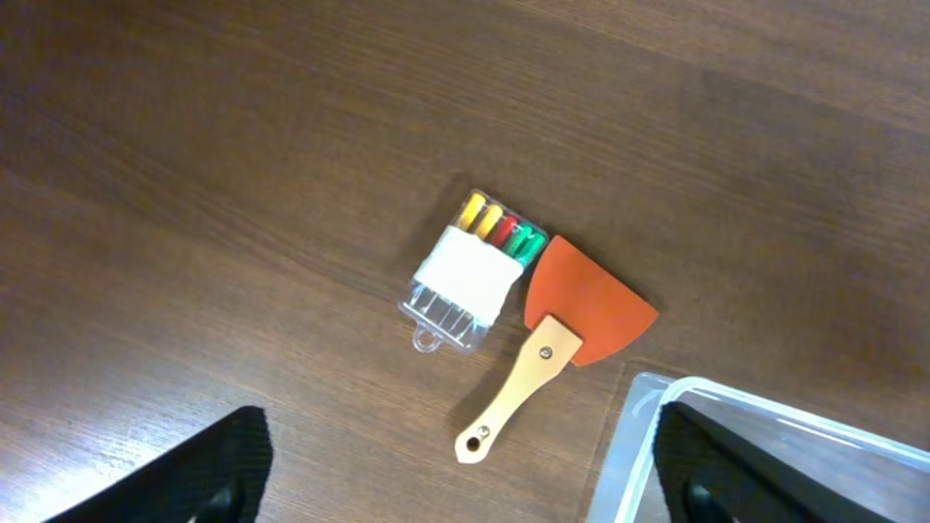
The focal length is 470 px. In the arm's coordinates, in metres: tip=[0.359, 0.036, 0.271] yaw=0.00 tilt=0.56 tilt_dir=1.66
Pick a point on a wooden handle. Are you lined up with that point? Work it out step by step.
Wooden handle: pixel (550, 346)
Going straight down, the gripper lands at: (485, 341)
Gap right in the picture ≈ 0.049 m
Gap up in the picture ≈ -0.003 m
Picture right, in the arm's axes = (cos(yaw), sin(yaw)) = (cos(0.00), sin(0.00)) = (1.000, 0.000)
Picture up, in the arm's axes = (-sin(yaw), cos(yaw)) = (0.000, 1.000)
Move = gap right * picture right + gap up * picture up = 0.049 * (1.000, 0.000) + (-0.003) * (0.000, 1.000) = (0.049, -0.003) m
Target = tip + move = (0.359, 0.036) + (0.049, -0.003) = (0.408, 0.033) m
Distance to move = sqrt(0.049^2 + (-0.003)^2) = 0.049 m
Lined up (within 0.02 m)? 0.049 >= 0.02, so no
